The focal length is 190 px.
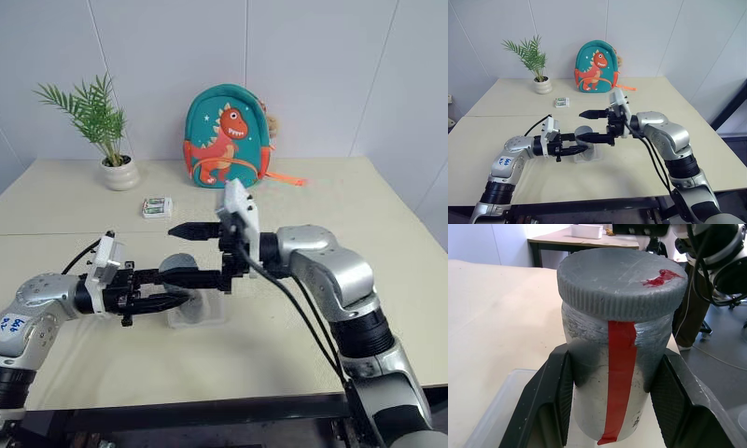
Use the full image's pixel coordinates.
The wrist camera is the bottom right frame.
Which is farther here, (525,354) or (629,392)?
(525,354)

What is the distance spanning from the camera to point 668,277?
0.064 m

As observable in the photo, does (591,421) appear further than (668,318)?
Yes

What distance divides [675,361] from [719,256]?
0.856 ft

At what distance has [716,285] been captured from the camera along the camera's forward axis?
28.9cm

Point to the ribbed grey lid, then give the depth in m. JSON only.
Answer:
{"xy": [621, 280], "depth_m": 0.061}

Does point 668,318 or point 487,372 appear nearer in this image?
point 668,318

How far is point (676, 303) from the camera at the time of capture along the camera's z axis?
61 millimetres

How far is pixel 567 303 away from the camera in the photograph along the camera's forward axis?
0.064m

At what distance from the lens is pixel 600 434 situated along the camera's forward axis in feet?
0.311

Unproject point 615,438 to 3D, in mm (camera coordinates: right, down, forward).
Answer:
(9, 53, 96)

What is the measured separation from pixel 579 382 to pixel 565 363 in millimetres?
14

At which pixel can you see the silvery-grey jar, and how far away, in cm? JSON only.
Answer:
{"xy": [588, 387], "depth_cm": 7.9}

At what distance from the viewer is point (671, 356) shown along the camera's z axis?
0.075 metres

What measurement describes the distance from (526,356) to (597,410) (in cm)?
22.9

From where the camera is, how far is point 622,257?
3.07 inches

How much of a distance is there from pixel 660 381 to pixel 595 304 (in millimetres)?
44

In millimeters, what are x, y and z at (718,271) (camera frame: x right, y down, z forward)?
(180, -98, 275)

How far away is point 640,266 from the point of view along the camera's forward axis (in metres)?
0.071
